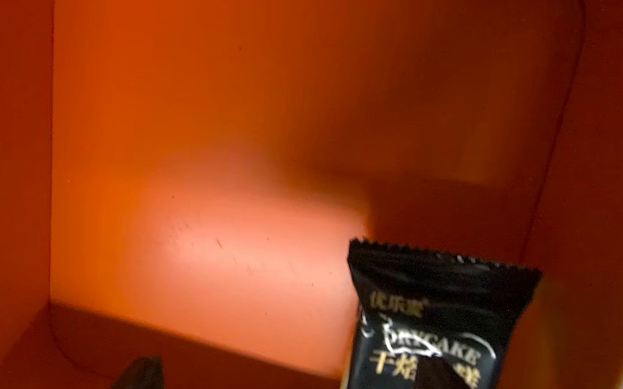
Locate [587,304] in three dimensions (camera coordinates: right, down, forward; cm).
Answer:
(7.1, 2.6, 11.1)

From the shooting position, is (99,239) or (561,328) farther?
(99,239)

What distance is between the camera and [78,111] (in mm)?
148

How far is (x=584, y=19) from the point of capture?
4.81 inches

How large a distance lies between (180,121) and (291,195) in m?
0.050

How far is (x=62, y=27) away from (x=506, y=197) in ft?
0.566

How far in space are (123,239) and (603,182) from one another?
0.165 meters

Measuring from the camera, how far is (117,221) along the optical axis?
160 mm

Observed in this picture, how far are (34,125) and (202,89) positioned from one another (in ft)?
0.219

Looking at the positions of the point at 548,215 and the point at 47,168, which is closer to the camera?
the point at 548,215

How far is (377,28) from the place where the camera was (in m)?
0.129

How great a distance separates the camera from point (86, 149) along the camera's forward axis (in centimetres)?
15.2

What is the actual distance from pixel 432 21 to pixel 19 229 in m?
0.167

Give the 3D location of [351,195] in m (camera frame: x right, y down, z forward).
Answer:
(0.014, 0.000, 0.146)

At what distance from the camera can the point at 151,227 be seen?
15.9 centimetres

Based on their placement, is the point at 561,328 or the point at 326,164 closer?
the point at 561,328

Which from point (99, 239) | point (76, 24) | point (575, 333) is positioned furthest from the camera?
point (99, 239)

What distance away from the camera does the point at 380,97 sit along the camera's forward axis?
5.30 inches

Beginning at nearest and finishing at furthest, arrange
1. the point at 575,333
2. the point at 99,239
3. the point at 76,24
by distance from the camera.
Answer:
the point at 575,333 < the point at 76,24 < the point at 99,239

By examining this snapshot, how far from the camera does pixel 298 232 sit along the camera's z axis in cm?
15.2

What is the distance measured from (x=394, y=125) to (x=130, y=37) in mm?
101

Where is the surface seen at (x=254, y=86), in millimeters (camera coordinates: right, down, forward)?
(-21, -37, 139)

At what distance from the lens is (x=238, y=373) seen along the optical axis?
0.172 meters
